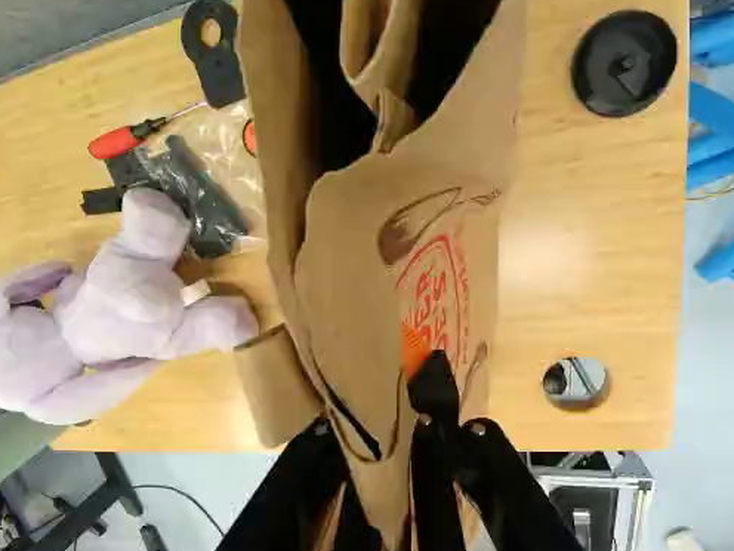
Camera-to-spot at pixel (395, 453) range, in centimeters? About 10.7 cm
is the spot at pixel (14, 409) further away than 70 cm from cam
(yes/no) No
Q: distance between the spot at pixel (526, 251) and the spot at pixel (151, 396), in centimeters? About 61.3 cm
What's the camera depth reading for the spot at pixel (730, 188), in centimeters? About 85.2 cm
